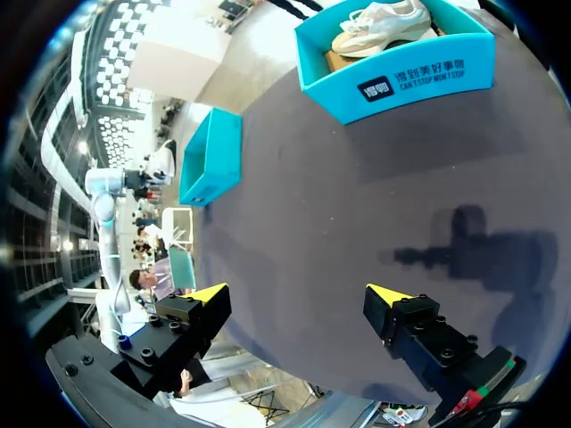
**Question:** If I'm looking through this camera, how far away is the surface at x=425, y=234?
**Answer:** About 25.8 centimeters.

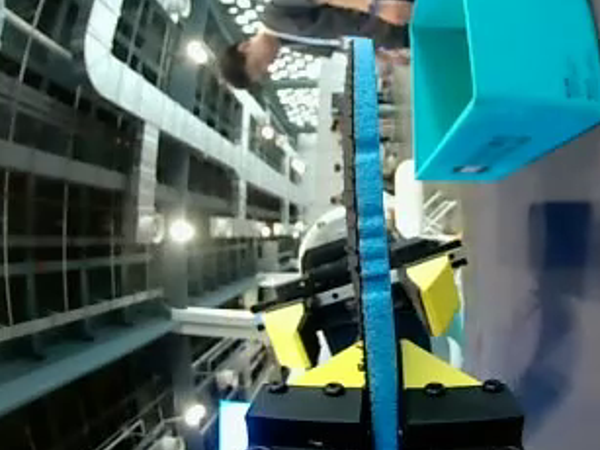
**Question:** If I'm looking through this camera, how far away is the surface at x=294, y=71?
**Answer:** About 724.6 centimeters.

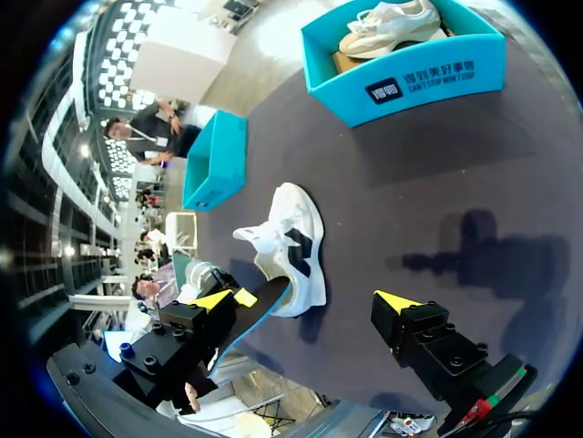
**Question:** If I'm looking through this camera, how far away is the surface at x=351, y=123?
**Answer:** About 34.9 centimeters.

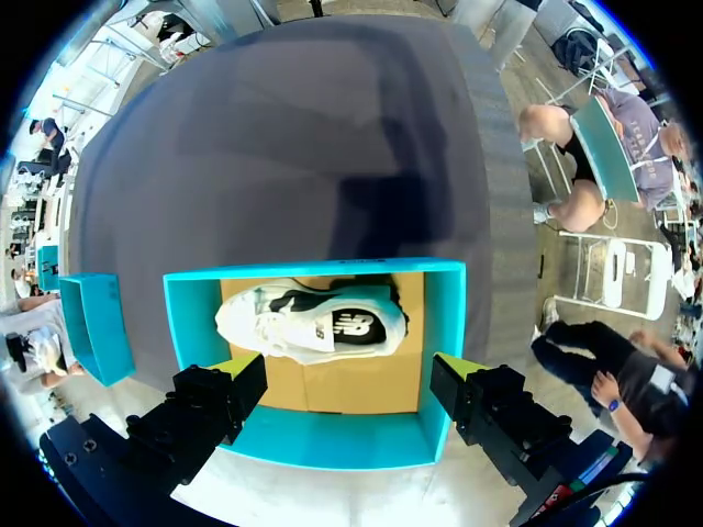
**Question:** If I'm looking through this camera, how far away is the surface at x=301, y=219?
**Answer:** About 36.2 centimeters.

